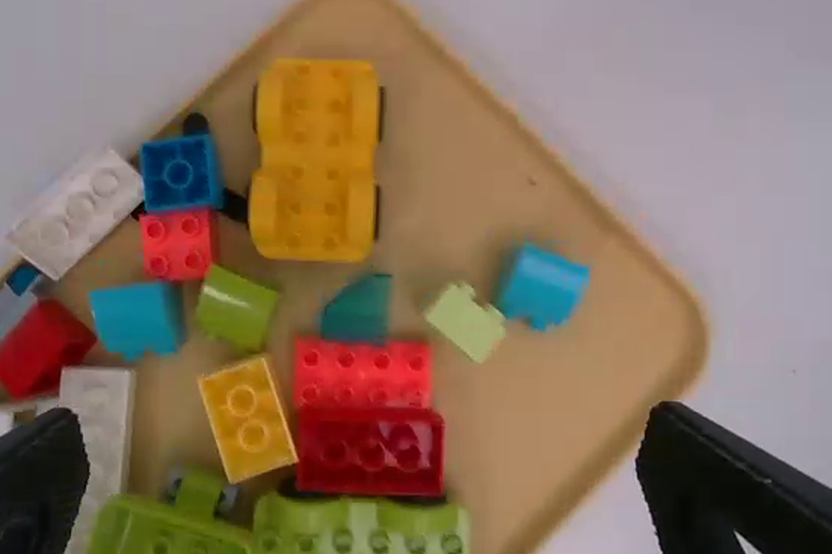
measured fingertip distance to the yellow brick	18 centimeters.
